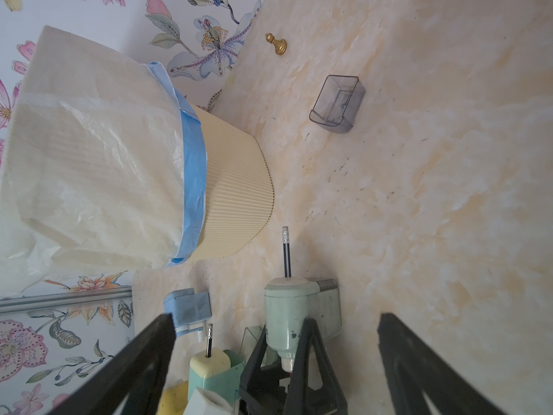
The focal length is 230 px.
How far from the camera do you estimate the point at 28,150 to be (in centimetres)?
16.9

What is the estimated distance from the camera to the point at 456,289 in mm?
216

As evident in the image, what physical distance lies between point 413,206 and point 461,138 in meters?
0.074

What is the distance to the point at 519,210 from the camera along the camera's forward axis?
19.1cm

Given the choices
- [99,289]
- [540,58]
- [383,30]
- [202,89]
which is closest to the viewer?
[540,58]

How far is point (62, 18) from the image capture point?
0.378 metres

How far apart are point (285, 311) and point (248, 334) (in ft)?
0.584

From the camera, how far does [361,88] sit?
11.18 inches

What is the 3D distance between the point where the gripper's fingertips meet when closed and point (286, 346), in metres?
0.153

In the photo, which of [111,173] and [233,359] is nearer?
[111,173]

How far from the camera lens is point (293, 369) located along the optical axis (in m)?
0.207

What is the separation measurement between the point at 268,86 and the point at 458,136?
32.6 centimetres

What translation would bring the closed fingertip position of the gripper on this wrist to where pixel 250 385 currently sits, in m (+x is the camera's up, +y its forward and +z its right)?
(-0.125, 0.151, -0.027)

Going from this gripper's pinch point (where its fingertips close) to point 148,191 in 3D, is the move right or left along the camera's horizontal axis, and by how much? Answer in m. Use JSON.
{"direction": "left", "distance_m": 0.132}

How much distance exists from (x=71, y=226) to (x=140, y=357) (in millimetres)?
203

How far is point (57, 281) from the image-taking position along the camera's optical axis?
2.501ft

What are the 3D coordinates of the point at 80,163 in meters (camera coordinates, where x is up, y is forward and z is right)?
(0.035, 0.192, -0.165)

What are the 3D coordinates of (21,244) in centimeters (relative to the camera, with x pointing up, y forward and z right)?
(-3.1, 20.6, -22.7)

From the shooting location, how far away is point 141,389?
0.081 m

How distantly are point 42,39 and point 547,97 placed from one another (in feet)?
1.468

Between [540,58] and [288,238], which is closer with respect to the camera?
[540,58]

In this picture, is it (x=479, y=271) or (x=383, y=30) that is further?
(x=383, y=30)

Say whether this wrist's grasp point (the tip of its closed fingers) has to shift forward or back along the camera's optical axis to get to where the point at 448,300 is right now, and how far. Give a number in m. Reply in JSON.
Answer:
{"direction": "forward", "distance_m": 0.122}

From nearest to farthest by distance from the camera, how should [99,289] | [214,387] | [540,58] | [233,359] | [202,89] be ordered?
[540,58] < [214,387] < [233,359] < [202,89] < [99,289]

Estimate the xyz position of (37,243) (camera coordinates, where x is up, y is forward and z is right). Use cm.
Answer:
(-3.1, 21.2, -21.9)

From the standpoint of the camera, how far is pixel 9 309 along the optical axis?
726 millimetres

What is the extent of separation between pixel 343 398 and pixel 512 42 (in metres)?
0.335
